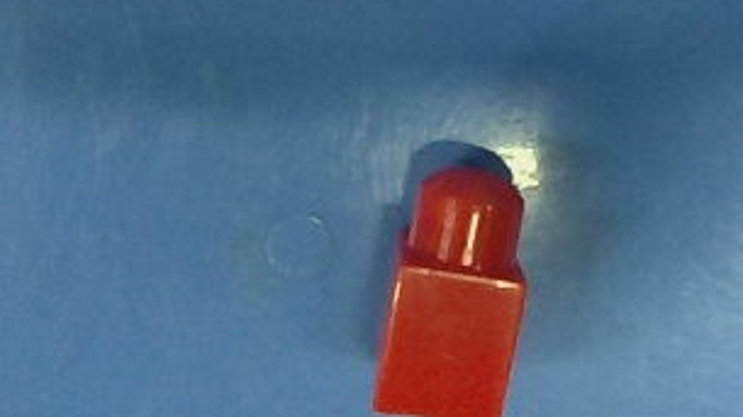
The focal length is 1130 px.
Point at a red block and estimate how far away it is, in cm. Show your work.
Pixel: (456, 306)
Edge pixels: (393, 284), (522, 309)
Apparent size = sqrt((522 - 393)^2 + (309 - 284)^2) = 131 px
Actual size ≈ 3.1 cm
Depth = focal length * actual size / apparent size = 1130 * 3.1 / 131 = 26.7 cm
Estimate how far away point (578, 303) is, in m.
0.30
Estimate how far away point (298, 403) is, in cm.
29.5
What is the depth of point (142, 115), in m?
0.28
